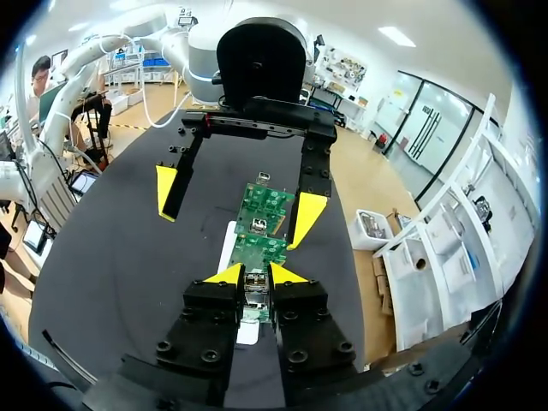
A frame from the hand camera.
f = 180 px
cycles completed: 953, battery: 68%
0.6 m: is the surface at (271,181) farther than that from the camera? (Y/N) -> N
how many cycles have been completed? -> 953 cycles
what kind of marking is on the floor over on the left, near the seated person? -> there's a striped yellow and black line on the floor there.
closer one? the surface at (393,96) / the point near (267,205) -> point near (267,205)
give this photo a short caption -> robot grippers working over a dark table
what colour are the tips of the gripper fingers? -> the fingertips are bright yellow.
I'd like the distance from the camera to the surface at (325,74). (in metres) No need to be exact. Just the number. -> 3.0
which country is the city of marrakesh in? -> marrakesh is in morocco.
